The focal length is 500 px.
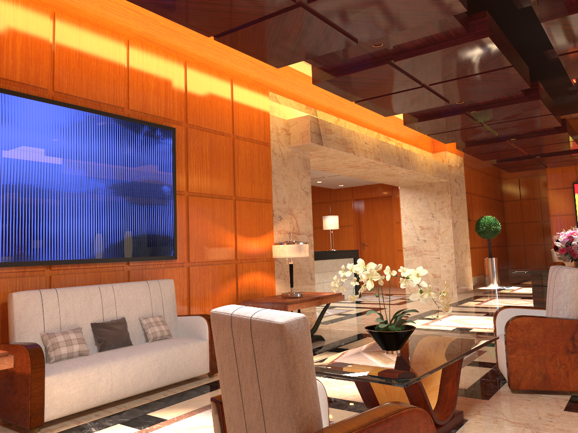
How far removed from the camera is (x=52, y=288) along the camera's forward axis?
13.5 ft

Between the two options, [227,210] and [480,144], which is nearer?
[227,210]

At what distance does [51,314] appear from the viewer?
13.1 feet

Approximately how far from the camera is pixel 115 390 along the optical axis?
12.8ft

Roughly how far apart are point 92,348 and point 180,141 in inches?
96.3

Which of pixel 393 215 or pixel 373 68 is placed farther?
pixel 393 215

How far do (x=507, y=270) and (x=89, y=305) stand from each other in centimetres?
1647

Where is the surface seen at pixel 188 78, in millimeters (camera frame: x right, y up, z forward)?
(-1183, 1392, 5870)

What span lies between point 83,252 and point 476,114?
252 inches

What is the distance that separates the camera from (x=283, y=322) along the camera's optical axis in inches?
65.0

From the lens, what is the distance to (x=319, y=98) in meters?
8.30

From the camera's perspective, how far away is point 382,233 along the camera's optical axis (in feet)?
49.4

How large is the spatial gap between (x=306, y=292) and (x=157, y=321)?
8.36 ft

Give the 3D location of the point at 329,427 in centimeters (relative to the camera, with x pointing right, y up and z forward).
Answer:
(14, -78, 168)

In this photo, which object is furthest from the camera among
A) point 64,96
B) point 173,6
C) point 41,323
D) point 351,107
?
point 351,107

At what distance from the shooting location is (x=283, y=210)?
7.22 m

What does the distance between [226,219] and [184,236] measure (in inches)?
28.0

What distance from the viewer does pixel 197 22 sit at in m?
4.57

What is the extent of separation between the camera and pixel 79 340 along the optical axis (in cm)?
398

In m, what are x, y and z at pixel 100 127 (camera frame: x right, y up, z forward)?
(-1.81, 0.66, 4.80)

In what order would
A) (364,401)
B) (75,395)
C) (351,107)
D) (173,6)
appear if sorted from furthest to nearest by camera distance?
(351,107)
(173,6)
(75,395)
(364,401)

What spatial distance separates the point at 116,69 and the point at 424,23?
10.1 feet

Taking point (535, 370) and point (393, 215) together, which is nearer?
point (535, 370)
